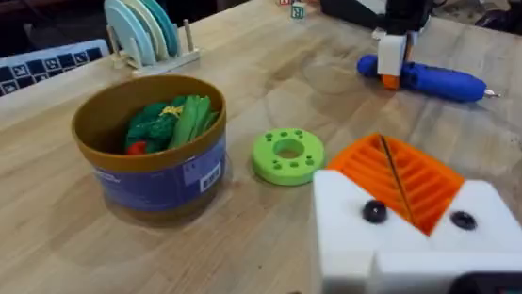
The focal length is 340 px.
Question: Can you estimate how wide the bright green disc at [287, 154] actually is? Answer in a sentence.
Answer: I'd say 8.5 cm.

